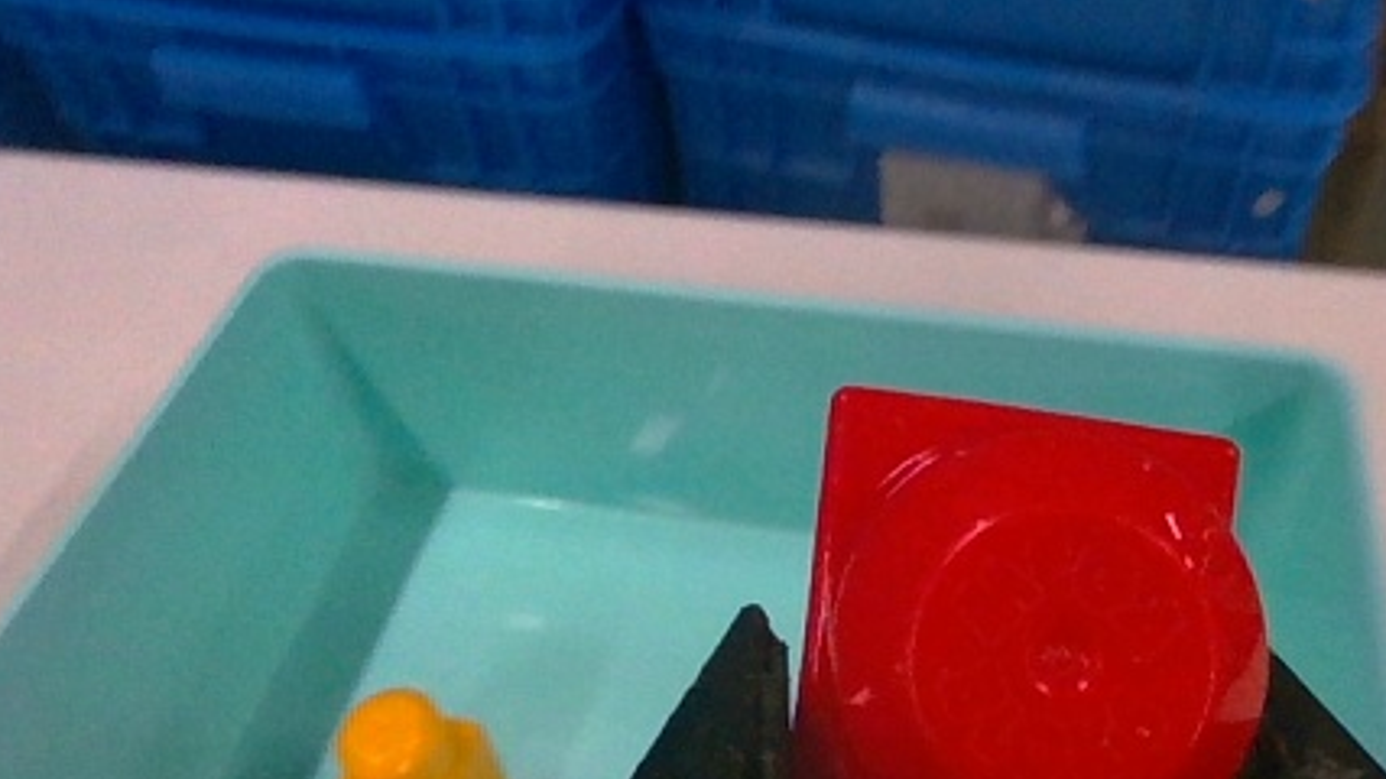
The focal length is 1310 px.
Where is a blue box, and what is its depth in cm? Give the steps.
Location: (183, 82)
Edge pixels: (39, 79), (655, 106)
Size in pixels = √((655 - 39)² + (106 - 79)²) = 617 px
Actual size ≈ 30.4 cm
Distance from the camera = focal length × actual size / size in pixels = 1310 × 30.4 / 617 = 64.5 cm
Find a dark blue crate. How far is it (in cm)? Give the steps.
Location: (790, 115)
Edge pixels: (673, 110), (1330, 159)
Size in pixels = √((1330 - 673)² + (159 - 110)²) = 659 px
Actual size ≈ 29.5 cm
Distance from the camera = focal length × actual size / size in pixels = 1310 × 29.5 / 659 = 58.6 cm
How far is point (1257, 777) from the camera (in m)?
0.08
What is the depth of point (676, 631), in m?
0.40
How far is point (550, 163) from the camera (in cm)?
60.7
